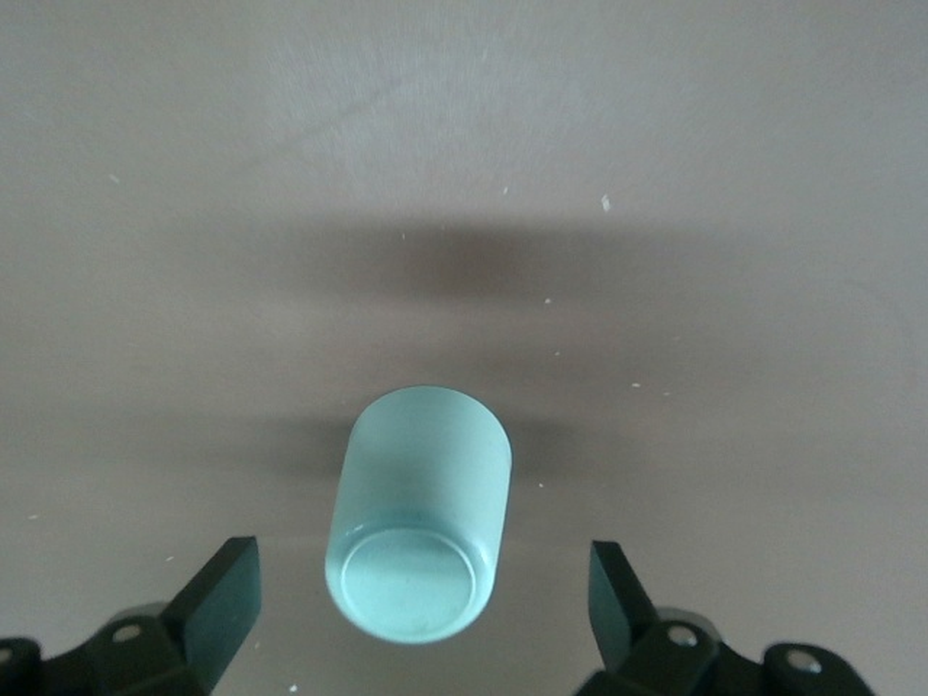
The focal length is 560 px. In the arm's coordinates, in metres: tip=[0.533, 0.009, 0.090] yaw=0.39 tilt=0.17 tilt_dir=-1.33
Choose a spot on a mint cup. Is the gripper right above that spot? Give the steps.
Mint cup: pixel (424, 486)
Going straight down, the gripper lands at: (431, 544)
Offset right in the picture: about -0.004 m
Offset up in the picture: about 0.011 m
Picture right, in the arm's axes = (cos(yaw), sin(yaw)) = (cos(0.39), sin(0.39)) = (0.925, 0.380)
Picture up, in the arm's axes = (-sin(yaw), cos(yaw)) = (-0.380, 0.925)
Move = offset right * picture right + offset up * picture up = -0.004 * (0.925, 0.380) + 0.011 * (-0.380, 0.925) = (-0.008, 0.009) m
New position = tip + move = (0.533, 0.009) + (-0.008, 0.009) = (0.525, 0.018) m
Distance to move = sqrt((-0.008)^2 + 0.009^2) = 0.012 m
Lined up (within 0.02 m)? 0.012 < 0.02, so yes
